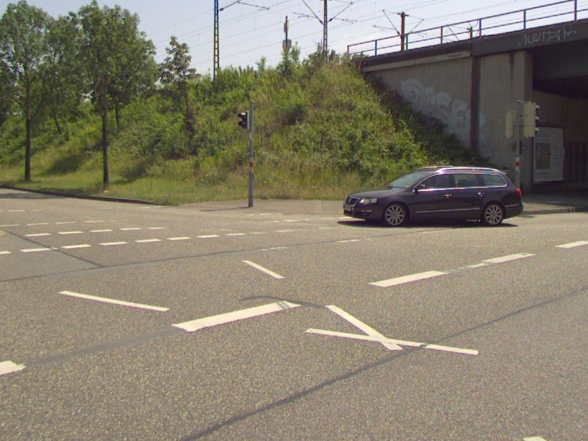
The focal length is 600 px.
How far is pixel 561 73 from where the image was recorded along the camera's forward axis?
90.7ft

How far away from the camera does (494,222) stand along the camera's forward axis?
636 inches

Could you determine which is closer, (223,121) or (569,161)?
(569,161)

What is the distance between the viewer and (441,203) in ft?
51.1

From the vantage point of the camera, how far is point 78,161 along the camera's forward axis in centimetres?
4216

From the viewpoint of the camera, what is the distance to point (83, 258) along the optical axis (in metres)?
8.68

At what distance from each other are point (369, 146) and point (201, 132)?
37.0ft

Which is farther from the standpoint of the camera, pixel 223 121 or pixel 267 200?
pixel 223 121

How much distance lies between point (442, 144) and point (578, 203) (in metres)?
6.77

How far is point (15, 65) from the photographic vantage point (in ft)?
102

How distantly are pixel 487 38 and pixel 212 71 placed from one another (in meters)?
22.5

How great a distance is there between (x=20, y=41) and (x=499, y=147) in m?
25.2

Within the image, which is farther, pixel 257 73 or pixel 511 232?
pixel 257 73

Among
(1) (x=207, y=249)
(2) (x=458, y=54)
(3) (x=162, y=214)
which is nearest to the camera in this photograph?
(1) (x=207, y=249)

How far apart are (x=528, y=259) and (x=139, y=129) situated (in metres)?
35.2

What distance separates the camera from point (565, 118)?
30.6 meters

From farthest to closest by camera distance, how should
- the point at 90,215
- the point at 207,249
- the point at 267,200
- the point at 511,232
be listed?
the point at 267,200
the point at 90,215
the point at 511,232
the point at 207,249

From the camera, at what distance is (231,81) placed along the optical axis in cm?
4102

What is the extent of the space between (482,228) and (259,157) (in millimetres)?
13291

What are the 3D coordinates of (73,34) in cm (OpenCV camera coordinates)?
(-933, -756, 2402)

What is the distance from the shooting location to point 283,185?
2369 cm

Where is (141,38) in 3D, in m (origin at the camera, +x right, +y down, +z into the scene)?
(-6.66, -7.63, 25.07)

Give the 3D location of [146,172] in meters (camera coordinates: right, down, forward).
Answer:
(-8.25, -2.55, 32.69)
